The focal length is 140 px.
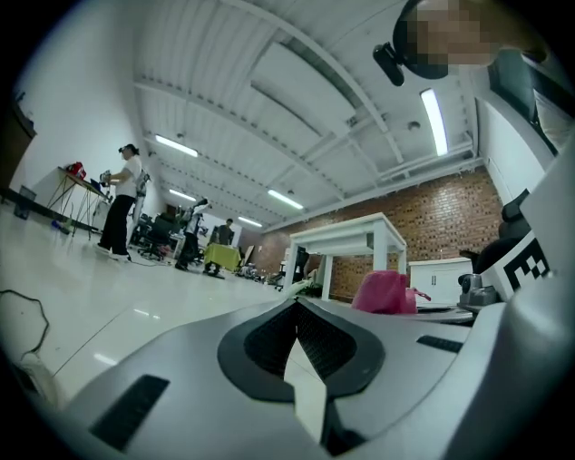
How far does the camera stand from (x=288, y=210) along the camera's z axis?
5.37 meters

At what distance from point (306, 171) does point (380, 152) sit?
161.7 centimetres

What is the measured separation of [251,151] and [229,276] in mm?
3445

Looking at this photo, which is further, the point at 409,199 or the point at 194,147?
the point at 194,147

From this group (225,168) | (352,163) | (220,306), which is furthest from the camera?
(225,168)

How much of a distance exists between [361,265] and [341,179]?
2.13 meters

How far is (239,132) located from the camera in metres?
2.45

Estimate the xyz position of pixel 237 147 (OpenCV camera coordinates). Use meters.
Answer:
(-1.186, -1.929, 2.841)

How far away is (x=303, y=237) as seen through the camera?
3.637ft

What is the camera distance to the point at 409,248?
1.97 metres

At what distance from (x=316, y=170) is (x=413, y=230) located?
2.45 meters

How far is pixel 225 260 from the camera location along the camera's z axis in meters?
2.84

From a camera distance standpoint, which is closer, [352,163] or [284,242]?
[352,163]

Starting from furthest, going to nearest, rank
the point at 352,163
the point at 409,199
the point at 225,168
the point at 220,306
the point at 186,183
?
the point at 186,183 → the point at 225,168 → the point at 352,163 → the point at 409,199 → the point at 220,306

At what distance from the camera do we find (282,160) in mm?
3027

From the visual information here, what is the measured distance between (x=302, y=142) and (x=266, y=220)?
453.1cm

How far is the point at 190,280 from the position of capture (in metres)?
1.71

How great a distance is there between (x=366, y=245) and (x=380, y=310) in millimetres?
676

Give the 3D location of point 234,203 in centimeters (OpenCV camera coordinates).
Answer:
(-227.5, -112.8, 564.1)

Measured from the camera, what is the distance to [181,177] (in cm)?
421.2

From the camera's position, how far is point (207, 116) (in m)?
2.08

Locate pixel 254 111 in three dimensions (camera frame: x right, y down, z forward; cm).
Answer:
(-60.9, -213.2, 198.4)
